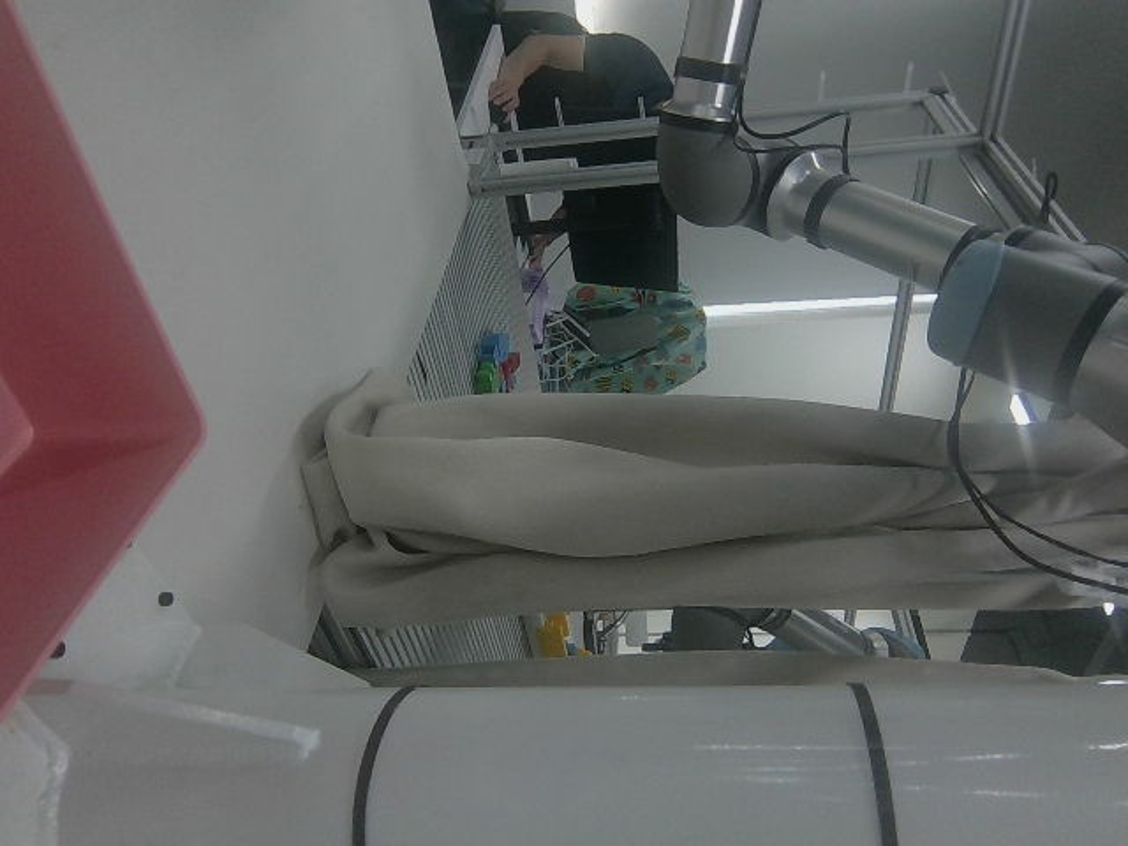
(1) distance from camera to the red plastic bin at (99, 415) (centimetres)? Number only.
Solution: 45.3
